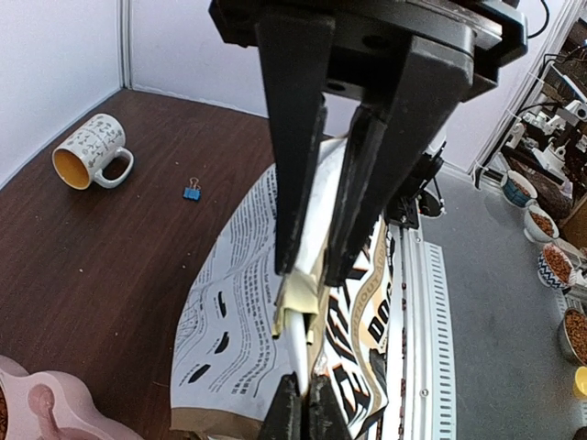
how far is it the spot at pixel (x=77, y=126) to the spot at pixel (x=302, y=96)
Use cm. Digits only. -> 73
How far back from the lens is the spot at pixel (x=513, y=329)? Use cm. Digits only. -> 44
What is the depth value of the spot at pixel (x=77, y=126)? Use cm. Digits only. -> 55
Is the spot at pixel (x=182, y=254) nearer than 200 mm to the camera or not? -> No.
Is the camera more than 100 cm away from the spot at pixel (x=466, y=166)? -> No.
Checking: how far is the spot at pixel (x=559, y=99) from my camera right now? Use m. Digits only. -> 0.54
